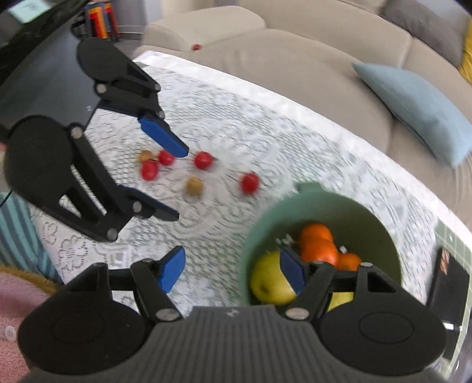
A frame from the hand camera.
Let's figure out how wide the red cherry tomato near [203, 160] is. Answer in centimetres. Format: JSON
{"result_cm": 2.9}
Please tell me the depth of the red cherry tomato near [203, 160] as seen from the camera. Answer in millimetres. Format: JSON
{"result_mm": 341}
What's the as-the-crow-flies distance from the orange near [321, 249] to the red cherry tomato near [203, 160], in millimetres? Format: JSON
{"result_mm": 218}
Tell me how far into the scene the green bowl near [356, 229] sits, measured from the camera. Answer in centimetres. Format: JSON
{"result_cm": 25.3}
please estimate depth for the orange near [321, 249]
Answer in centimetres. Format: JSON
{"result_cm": 22.3}
